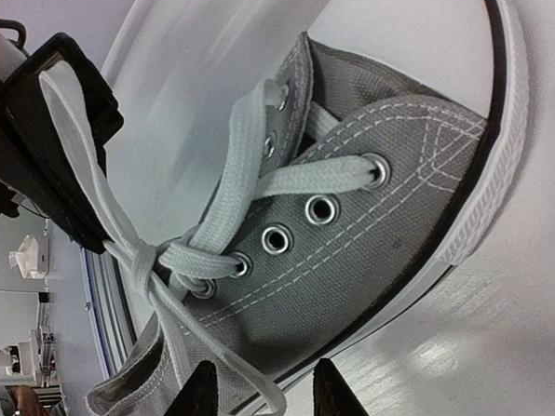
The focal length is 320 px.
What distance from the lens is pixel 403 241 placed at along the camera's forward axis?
3.10 inches

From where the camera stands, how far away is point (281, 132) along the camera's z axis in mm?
93

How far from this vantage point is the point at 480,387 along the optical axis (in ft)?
0.266

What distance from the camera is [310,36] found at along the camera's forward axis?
0.317 feet

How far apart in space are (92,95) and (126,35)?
0.386 m

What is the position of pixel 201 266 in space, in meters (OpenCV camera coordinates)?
(-0.023, 0.018, 0.094)

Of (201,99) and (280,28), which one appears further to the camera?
(201,99)

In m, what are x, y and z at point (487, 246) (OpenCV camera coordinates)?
(0.068, 0.012, 0.089)

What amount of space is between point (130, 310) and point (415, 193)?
28.6 centimetres

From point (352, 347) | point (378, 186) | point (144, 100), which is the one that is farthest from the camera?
point (144, 100)

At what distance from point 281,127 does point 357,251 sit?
42 millimetres

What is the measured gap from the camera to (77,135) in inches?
3.84

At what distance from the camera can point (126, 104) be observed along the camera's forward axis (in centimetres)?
35.6

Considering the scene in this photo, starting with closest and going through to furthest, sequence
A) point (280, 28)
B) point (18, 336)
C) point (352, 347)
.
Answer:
point (352, 347) → point (280, 28) → point (18, 336)

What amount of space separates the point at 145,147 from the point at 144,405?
232 mm

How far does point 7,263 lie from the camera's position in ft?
4.125

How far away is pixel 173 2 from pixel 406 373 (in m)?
0.402

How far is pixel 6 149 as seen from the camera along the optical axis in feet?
0.334

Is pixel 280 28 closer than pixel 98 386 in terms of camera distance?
No

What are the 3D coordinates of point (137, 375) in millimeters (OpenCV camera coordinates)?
(-67, 81, 130)

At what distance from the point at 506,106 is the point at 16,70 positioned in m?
0.200

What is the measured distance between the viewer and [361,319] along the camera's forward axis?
92mm

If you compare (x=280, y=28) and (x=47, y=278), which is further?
(x=47, y=278)
